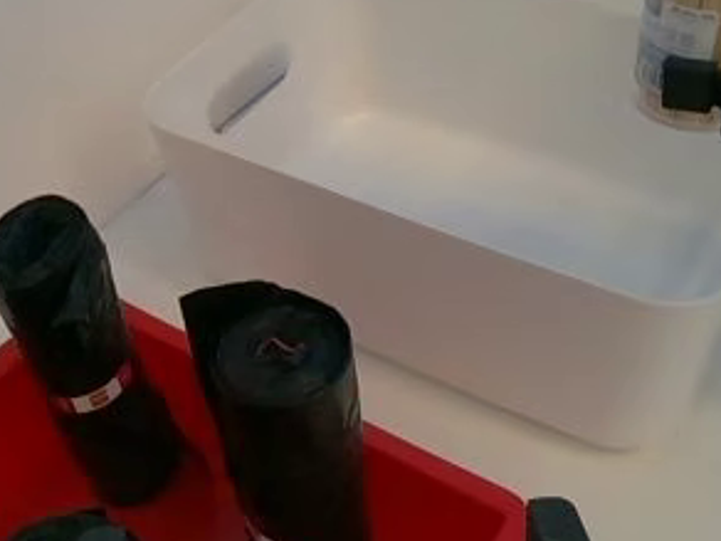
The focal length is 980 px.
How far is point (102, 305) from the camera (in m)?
0.365
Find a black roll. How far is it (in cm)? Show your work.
Pixel: (275, 356)
Endpoints: (228, 471), (361, 440)
Span in the image = √((361 - 228)² + (471 - 440)²) = 137 px
Actual span ≈ 4.5 cm
Depth = focal length · actual span / span in the image = 980 · 4.5 / 137 = 32.2 cm
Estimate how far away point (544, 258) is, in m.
0.549
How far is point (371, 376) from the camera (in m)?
0.501
